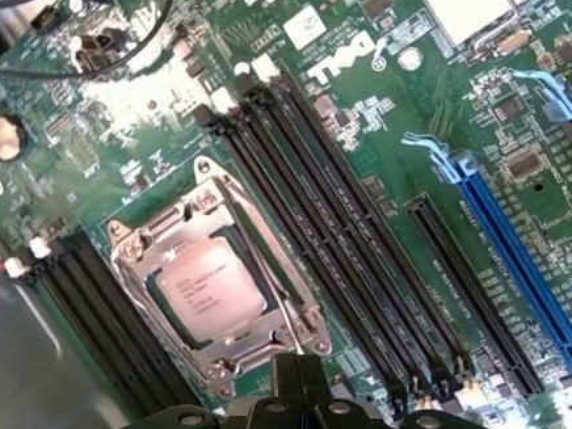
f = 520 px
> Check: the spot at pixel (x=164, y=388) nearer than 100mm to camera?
no
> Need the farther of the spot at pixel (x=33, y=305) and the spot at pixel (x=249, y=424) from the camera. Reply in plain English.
I think the spot at pixel (x=33, y=305).
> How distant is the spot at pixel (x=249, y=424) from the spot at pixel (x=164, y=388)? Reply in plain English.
171mm or so.
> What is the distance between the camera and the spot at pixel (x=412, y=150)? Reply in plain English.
About 205mm.
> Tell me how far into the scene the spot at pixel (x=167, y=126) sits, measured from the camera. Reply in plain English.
Looks like 226mm.
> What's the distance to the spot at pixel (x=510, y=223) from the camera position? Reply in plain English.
195mm.
